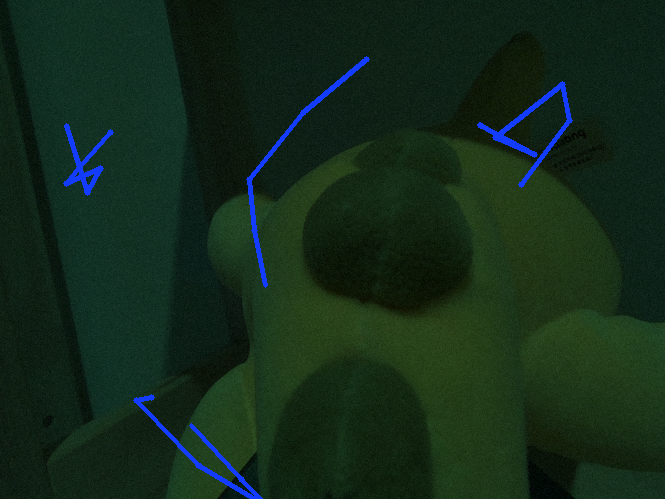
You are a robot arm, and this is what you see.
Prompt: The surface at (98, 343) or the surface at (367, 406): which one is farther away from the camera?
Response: The surface at (98, 343)

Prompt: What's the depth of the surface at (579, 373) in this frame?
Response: 10.1cm

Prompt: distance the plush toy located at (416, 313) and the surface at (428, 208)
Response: 1.7cm

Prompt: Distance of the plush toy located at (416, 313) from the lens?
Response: 6.8cm

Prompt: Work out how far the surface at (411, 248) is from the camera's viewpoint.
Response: 6.3cm

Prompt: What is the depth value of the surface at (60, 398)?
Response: 45.0cm

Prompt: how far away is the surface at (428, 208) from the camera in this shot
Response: 6.5cm

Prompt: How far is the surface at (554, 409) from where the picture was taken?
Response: 10.1cm

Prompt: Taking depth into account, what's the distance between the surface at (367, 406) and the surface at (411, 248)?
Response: 2.5cm

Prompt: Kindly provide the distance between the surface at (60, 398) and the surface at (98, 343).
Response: 6.8cm

